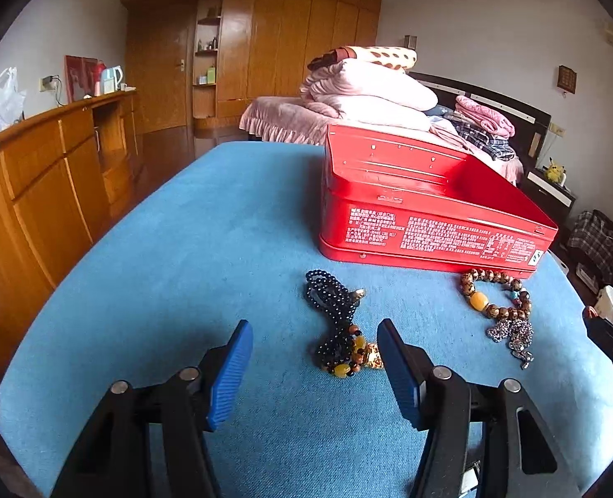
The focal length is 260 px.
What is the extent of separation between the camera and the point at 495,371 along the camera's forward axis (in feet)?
0.392

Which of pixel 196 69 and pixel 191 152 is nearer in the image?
pixel 191 152

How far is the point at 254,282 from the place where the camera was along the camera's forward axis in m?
0.174

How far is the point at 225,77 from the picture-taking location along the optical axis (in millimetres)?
2532

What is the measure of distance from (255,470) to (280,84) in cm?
363.0

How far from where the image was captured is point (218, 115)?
281.7cm

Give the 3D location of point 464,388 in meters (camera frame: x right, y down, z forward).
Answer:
(0.048, 0.042, 0.058)

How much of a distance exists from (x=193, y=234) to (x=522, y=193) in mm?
369

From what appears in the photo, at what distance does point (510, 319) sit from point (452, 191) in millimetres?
264

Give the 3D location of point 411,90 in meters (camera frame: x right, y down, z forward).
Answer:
(0.535, -0.835, 1.052)

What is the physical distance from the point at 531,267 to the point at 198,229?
33.8 cm

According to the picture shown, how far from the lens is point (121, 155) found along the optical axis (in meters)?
1.204

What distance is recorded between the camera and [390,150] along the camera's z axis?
1.146 feet

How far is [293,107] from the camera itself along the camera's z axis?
1.339m

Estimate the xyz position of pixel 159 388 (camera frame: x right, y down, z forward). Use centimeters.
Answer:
(-4.9, 4.6, 6.5)

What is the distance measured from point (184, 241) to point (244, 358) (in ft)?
0.470

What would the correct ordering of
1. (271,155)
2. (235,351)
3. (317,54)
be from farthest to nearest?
1. (317,54)
2. (271,155)
3. (235,351)

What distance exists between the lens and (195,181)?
0.989 ft

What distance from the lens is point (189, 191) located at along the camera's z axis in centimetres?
28.1

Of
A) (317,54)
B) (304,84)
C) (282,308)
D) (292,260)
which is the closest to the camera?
(282,308)

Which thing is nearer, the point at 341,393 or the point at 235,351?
the point at 235,351

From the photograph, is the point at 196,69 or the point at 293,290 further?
the point at 196,69

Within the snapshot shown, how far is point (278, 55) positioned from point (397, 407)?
142.78 inches
